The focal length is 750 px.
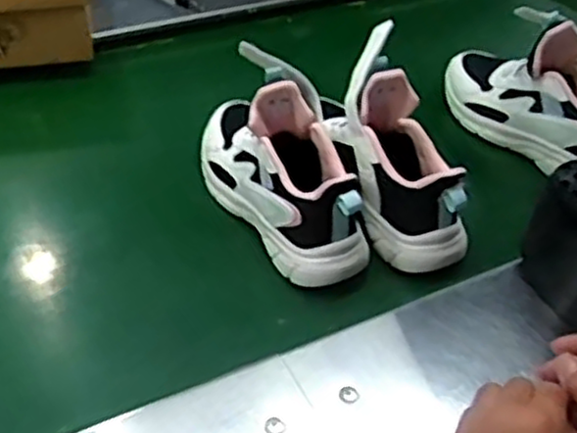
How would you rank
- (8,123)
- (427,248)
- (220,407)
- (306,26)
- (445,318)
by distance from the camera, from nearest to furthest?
(220,407) < (445,318) < (427,248) < (8,123) < (306,26)

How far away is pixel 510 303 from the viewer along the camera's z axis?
2.098 ft

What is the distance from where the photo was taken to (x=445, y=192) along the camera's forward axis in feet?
2.13

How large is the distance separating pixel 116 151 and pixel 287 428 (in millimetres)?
415

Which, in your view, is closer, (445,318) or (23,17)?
(445,318)

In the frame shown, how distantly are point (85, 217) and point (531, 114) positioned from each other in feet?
1.59

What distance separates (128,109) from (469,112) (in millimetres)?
404

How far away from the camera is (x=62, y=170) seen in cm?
80.4

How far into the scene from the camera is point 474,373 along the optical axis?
0.58m

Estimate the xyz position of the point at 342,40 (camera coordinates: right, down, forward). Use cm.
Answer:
(8.2, -26.7, 112.3)

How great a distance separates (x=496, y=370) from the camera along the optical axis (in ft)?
1.92

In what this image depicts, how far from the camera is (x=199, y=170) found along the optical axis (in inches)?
31.87

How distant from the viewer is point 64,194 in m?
0.78

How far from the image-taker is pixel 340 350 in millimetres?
600

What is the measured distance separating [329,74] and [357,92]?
1.460 feet

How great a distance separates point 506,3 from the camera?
1194mm

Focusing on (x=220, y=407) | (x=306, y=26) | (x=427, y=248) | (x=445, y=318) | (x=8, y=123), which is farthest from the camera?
(x=306, y=26)

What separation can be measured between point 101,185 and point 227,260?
0.17 meters

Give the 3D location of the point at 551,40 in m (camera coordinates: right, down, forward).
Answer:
(0.289, -0.194, 0.804)

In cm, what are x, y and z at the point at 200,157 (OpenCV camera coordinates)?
(-9.5, -6.4, 81.3)

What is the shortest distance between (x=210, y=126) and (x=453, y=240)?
0.29 metres

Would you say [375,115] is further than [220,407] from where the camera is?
Yes

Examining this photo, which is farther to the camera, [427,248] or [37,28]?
[37,28]
